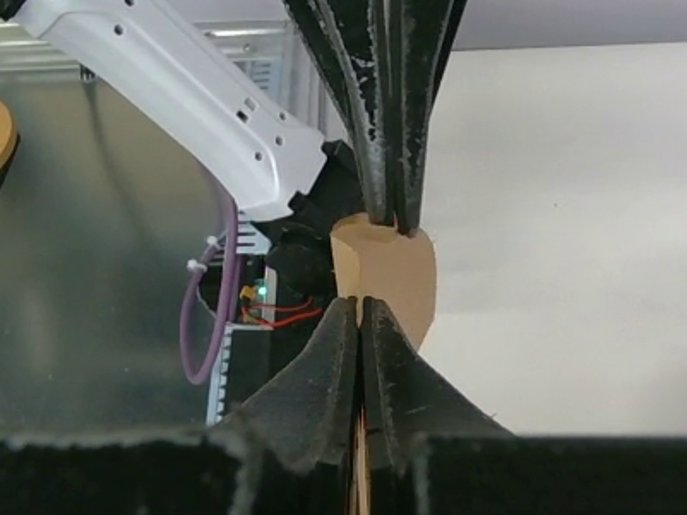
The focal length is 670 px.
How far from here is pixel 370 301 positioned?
13.8 centimetres

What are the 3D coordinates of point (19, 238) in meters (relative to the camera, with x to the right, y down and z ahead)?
(-0.296, -0.018, 0.619)

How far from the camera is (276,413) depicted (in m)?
0.085

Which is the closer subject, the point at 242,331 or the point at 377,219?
the point at 377,219

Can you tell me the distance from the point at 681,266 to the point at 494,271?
0.161m

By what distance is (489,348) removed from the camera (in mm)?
545

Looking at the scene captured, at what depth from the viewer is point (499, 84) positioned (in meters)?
0.677

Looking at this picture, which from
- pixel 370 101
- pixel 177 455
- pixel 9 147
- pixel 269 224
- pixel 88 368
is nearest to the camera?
pixel 177 455

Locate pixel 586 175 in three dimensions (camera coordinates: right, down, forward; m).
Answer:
(0.228, -0.077, 0.617)

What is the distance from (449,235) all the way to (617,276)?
148 millimetres

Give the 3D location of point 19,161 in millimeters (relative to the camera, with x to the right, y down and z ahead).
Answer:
(-318, -95, 662)

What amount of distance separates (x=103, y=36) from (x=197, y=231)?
0.261 m

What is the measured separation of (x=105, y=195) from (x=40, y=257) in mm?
80

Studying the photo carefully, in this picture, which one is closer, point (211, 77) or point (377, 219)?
point (377, 219)

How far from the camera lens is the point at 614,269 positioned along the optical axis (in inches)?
22.44

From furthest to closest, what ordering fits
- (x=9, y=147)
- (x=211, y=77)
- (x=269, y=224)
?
(x=9, y=147)
(x=269, y=224)
(x=211, y=77)

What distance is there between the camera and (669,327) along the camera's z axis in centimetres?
54.2

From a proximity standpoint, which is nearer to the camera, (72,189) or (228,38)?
(72,189)

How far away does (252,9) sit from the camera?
2.397 feet

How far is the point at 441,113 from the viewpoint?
0.664m

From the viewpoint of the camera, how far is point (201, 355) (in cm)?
55.7

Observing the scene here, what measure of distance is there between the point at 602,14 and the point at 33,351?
2.158ft
